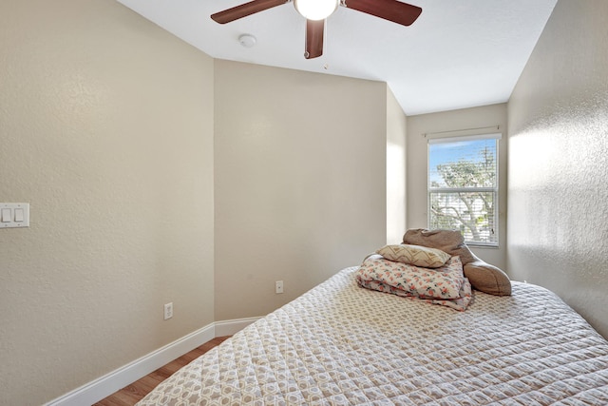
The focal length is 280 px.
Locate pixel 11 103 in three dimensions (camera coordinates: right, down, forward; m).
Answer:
(-1.37, -0.47, 1.31)

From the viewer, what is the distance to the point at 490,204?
360 centimetres

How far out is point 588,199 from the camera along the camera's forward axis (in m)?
1.30

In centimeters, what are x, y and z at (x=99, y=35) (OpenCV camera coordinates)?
(-120, -98, 164)

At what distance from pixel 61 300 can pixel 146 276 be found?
1.56ft

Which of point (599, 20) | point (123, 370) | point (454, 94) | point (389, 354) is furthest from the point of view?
point (454, 94)

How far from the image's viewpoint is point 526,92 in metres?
2.43

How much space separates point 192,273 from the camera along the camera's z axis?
223 cm

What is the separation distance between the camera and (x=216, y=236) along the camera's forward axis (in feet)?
7.95

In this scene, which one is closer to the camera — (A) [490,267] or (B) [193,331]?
(A) [490,267]

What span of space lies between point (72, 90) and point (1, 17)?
1.19 ft

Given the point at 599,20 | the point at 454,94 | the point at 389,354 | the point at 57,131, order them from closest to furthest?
the point at 389,354 < the point at 599,20 < the point at 57,131 < the point at 454,94

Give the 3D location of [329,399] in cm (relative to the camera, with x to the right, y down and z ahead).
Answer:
(7, 52, 73)

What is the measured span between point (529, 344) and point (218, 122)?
2437mm

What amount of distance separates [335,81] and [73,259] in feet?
8.22

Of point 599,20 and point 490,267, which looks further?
point 490,267

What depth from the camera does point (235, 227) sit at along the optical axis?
2.47m

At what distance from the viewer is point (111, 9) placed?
169 cm

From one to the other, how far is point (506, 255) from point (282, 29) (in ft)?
11.7

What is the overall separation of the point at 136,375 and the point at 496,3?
10.8 ft

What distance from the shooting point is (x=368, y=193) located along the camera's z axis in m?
2.86

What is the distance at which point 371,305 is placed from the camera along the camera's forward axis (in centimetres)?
141

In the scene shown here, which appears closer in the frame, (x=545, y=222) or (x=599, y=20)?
(x=599, y=20)
